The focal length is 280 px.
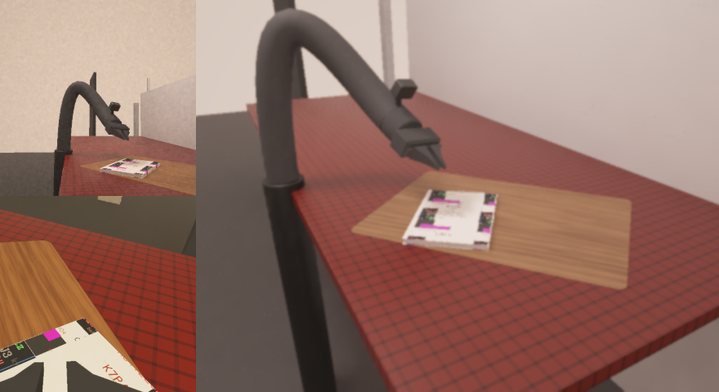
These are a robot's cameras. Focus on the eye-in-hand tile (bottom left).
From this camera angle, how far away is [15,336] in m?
0.292

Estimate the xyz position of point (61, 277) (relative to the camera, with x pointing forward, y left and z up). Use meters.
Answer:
(0.402, 0.053, 0.025)

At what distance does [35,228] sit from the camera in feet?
1.707

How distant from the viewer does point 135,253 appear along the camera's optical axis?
1.677 ft

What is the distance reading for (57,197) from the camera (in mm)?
2693

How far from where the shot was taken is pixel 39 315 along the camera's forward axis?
1.072 feet

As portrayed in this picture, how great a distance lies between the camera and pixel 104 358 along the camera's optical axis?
0.279 metres

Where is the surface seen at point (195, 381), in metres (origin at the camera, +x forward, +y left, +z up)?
(0.296, -0.098, -0.089)

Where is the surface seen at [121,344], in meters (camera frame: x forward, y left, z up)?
(0.317, -0.026, -0.057)

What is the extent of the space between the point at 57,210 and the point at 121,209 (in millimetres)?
670

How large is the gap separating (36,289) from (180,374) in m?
0.202

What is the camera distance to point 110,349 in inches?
11.46

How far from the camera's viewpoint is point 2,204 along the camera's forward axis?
2307mm

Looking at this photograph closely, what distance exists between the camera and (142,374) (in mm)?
289

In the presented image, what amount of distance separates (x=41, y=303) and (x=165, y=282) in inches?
8.12
